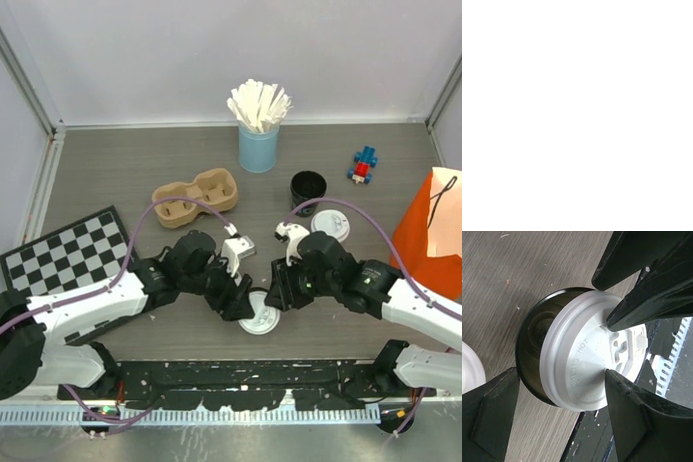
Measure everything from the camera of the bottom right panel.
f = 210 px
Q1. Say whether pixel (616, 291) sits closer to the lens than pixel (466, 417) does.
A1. No.

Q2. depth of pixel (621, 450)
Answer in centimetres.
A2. 10.7

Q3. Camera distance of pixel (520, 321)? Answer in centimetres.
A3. 22.5

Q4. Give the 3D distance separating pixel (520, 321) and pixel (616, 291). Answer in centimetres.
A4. 14.0

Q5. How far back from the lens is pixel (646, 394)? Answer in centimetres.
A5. 9.7

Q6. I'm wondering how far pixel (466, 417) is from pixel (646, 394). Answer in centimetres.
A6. 7.5

